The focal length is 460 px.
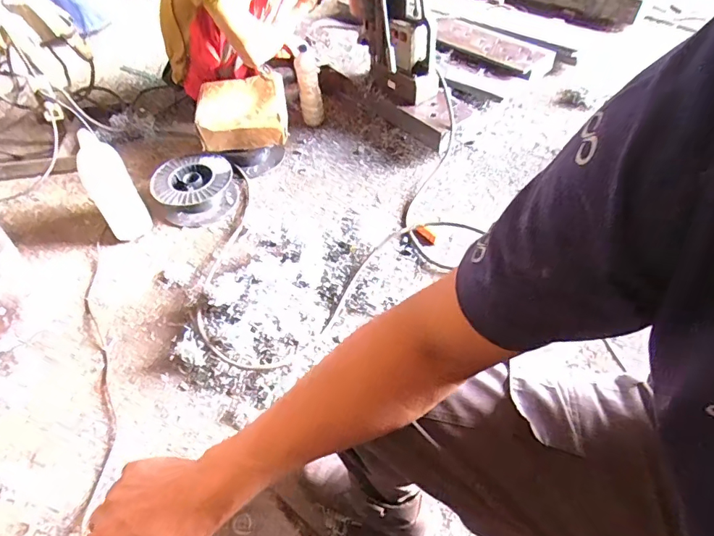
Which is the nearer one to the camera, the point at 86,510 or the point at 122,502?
the point at 122,502

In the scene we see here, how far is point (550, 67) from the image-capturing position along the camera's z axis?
2019 millimetres

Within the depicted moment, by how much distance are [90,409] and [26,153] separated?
4.220 ft

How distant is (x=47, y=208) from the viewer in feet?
5.326

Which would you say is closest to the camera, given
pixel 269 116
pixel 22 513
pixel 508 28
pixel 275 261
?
pixel 22 513

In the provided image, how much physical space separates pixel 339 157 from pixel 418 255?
596 mm

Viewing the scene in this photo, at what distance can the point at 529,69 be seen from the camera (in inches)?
79.29

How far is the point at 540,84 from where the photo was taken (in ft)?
6.641

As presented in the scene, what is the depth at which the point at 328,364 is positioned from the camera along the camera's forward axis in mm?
396

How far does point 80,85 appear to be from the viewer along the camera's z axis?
1933 mm

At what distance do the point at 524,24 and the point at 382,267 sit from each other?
157.1 cm

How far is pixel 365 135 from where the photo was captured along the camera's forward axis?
72.68 inches

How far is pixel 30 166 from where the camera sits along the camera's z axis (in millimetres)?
1828

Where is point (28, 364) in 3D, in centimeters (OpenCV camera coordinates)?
(-88.8, 26.1, 125.2)

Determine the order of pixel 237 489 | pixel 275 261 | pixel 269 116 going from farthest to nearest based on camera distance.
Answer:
pixel 269 116
pixel 275 261
pixel 237 489

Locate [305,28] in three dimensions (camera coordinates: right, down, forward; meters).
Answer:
(-0.247, -1.140, 2.206)

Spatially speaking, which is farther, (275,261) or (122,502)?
(275,261)

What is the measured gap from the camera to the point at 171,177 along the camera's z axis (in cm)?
159.0

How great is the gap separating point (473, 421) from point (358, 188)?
1.296 meters

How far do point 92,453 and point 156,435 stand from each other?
146mm

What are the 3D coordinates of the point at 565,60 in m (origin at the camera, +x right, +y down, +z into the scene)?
(0.920, -0.917, 2.046)

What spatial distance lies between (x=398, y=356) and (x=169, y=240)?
4.356 feet

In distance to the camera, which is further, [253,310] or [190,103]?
[190,103]
